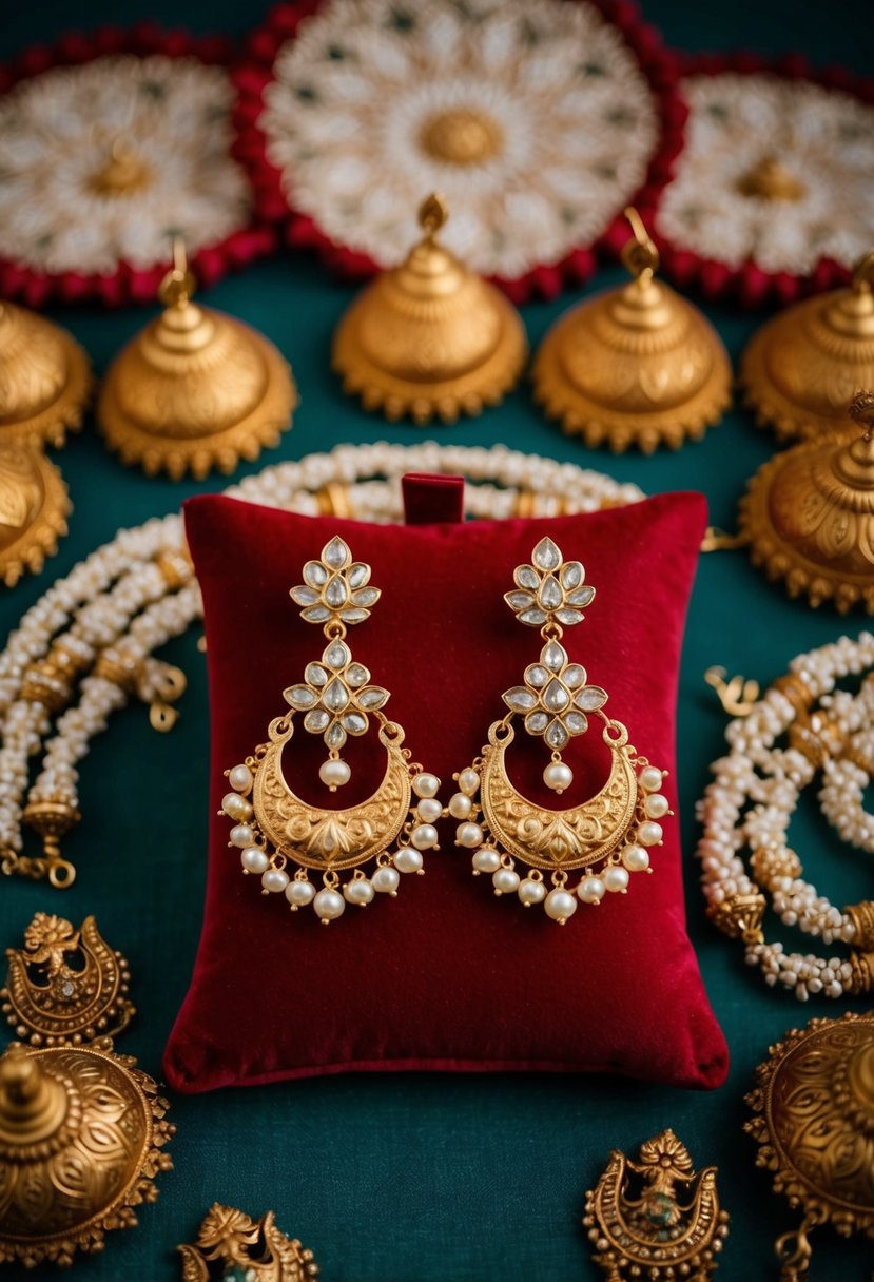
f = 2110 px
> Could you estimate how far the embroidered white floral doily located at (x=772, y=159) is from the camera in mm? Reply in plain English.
It's roughly 558mm from the lens.
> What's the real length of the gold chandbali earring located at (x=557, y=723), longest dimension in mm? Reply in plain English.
75mm end to end.
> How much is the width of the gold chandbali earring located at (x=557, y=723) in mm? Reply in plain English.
Roughly 41mm.
